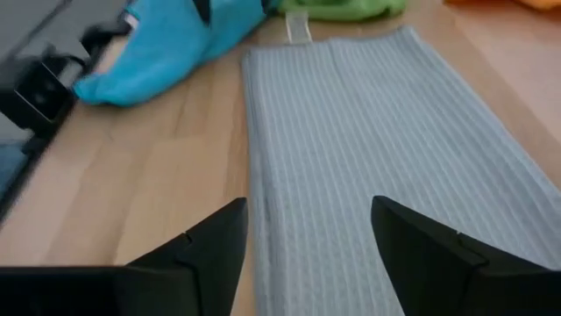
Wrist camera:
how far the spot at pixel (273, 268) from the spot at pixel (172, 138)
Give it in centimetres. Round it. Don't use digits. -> Fourteen centimetres
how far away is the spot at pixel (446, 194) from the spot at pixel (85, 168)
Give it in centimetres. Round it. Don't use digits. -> Twenty-eight centimetres
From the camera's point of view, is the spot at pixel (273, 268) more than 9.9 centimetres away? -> Yes
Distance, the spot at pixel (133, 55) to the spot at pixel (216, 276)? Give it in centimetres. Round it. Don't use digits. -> Twenty-nine centimetres
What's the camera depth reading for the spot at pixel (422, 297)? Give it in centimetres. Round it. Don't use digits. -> Seven centimetres
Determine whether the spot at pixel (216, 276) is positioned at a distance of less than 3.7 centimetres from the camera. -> No
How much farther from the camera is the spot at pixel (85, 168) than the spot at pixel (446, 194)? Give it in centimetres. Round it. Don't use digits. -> Three centimetres
